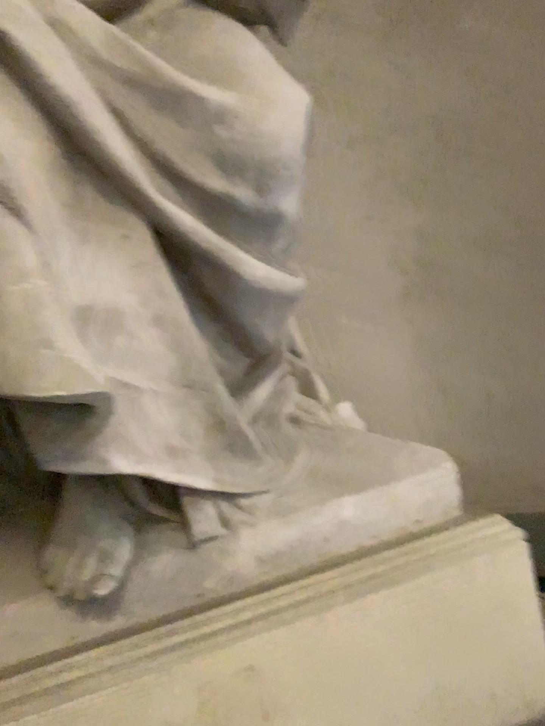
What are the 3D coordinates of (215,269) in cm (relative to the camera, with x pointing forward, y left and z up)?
(124, 12, 19)

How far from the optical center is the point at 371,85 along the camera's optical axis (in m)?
2.34

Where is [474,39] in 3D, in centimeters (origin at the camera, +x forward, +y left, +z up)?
(216, -71, 114)

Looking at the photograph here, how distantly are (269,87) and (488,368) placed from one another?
1.46 meters

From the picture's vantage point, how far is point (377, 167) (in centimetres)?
237

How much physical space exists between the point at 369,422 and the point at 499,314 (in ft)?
2.12

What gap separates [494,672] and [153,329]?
116cm

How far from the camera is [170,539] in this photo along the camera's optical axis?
1347 millimetres

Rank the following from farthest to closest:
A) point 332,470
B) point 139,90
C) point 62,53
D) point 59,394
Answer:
point 332,470 → point 139,90 → point 62,53 → point 59,394

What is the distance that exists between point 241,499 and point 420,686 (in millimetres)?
597

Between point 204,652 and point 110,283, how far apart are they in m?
0.77

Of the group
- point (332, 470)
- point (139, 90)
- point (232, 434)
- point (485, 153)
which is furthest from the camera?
point (485, 153)

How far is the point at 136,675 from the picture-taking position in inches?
47.6

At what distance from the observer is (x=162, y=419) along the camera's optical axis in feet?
3.99

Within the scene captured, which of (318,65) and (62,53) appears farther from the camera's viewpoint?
(318,65)

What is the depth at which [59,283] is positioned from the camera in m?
1.00

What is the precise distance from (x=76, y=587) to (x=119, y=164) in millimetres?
806

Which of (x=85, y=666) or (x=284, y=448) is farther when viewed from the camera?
(x=284, y=448)

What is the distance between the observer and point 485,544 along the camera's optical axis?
4.86 ft

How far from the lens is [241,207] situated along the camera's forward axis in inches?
50.4

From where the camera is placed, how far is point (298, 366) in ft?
6.83

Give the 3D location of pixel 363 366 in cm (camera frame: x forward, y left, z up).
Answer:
(243, -36, -2)

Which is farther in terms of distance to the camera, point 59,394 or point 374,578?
point 374,578
